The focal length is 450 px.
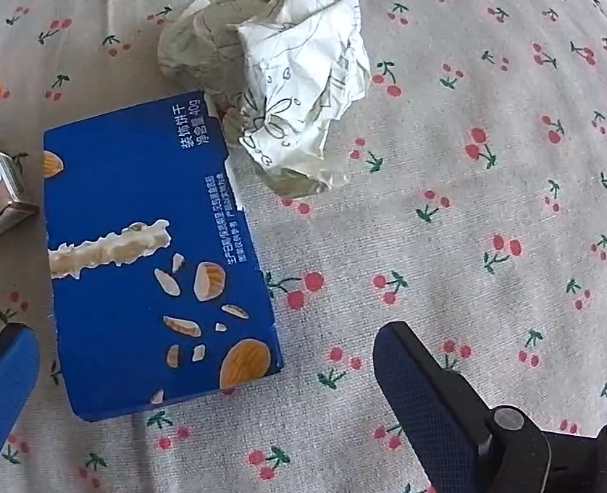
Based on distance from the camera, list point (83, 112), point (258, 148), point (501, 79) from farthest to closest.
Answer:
point (501, 79), point (83, 112), point (258, 148)

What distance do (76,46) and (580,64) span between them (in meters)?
0.251

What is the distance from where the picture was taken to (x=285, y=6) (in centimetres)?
11.8

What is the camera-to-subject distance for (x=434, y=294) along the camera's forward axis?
0.489 ft

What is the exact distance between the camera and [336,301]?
0.144m

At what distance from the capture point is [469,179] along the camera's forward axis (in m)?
0.162

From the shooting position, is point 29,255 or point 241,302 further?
point 29,255

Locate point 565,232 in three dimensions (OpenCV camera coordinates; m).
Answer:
(0.108, -0.003, 0.161)

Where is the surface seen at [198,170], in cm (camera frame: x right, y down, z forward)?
(-3.0, -2.2, 12.5)

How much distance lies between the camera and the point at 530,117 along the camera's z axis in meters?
0.174

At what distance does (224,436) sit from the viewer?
0.421ft

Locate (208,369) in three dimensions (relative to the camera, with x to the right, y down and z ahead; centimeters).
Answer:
(-2.3, 3.2, 11.0)

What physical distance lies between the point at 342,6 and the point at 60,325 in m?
0.126

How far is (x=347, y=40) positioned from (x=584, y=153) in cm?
12.8

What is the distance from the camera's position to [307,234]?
148mm

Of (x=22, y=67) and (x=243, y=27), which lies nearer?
(x=243, y=27)

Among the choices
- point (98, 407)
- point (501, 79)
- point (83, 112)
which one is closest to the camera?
point (98, 407)

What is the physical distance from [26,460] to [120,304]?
0.076m

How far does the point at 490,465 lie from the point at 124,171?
0.119 meters

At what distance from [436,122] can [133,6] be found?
14.1 cm

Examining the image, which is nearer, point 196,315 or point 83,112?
point 196,315

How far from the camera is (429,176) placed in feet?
0.527

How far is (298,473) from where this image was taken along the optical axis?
128 mm
